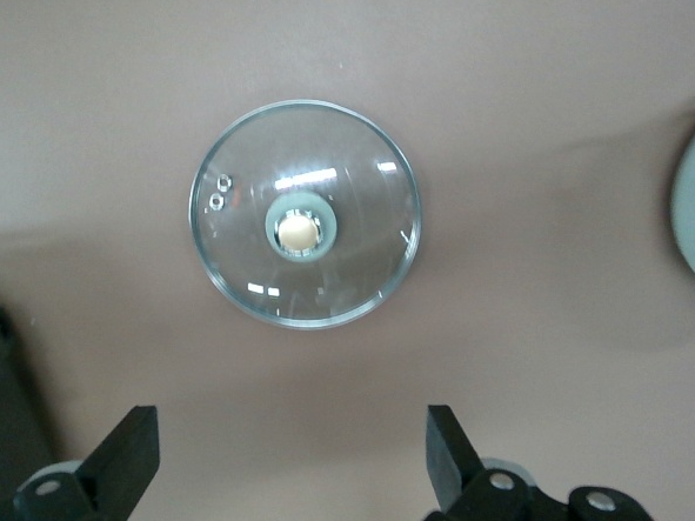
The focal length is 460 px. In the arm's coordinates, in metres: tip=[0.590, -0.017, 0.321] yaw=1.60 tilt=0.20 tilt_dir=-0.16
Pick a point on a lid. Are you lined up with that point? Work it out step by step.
Lid: pixel (307, 202)
Spot straight below the gripper: (322, 226)
Offset right in the image ~ -0.014 m
Offset up in the image ~ 0.020 m
Image right, in the arm's axes = (cos(yaw), sin(yaw)) = (cos(1.60), sin(1.60)) = (-0.029, 1.000)
Image up, in the arm's axes = (-sin(yaw), cos(yaw)) = (-1.000, -0.029)
Move = offset right * image right + offset up * image up = -0.014 * (-0.029, 1.000) + 0.020 * (-1.000, -0.029) = (-0.020, -0.015) m
Goal = tip + move = (0.590, -0.017) + (-0.020, -0.015) = (0.570, -0.032) m
Length of the move = sqrt((-0.020)**2 + (-0.015)**2) = 0.025 m
Lined up (within 0.02 m)? 0.025 >= 0.02, so no
